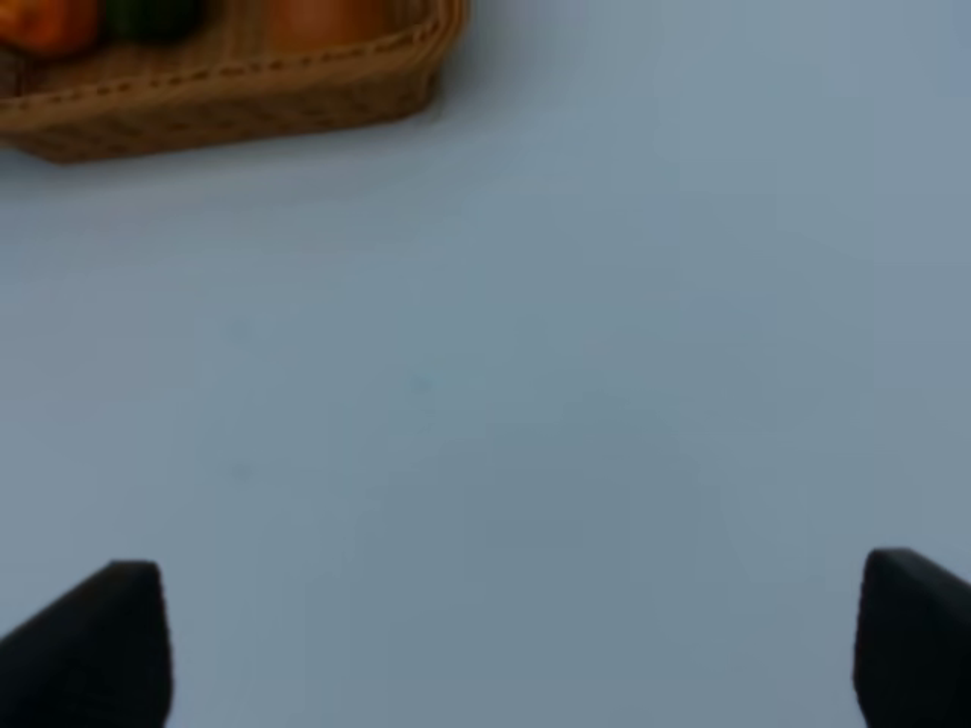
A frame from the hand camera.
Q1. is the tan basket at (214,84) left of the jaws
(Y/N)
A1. Y

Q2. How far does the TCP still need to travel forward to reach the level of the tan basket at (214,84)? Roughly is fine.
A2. 36 cm along the approach axis.

